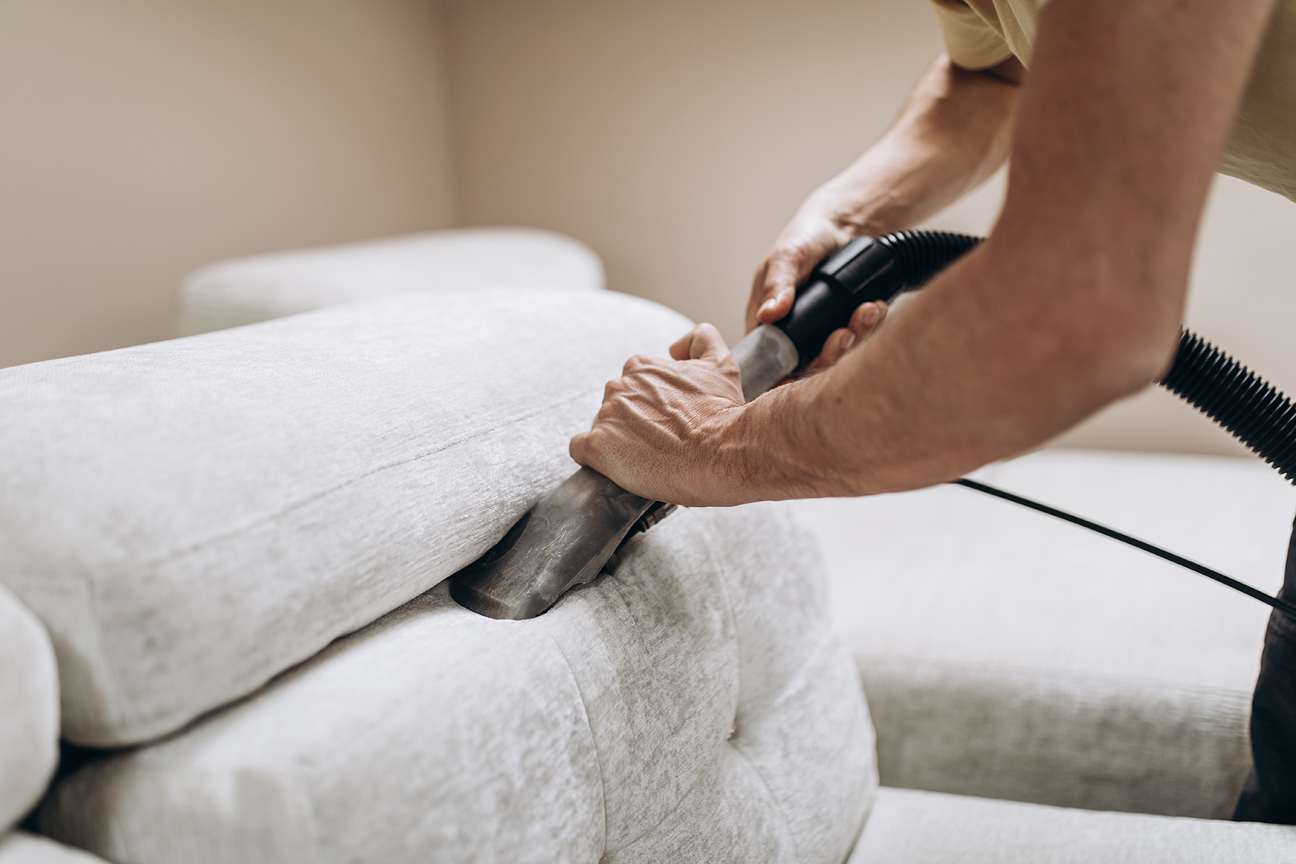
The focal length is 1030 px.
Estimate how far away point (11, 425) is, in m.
0.433
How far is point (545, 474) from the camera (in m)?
0.568
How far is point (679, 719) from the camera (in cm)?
54.2
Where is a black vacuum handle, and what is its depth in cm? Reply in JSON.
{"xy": [866, 280], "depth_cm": 67.1}
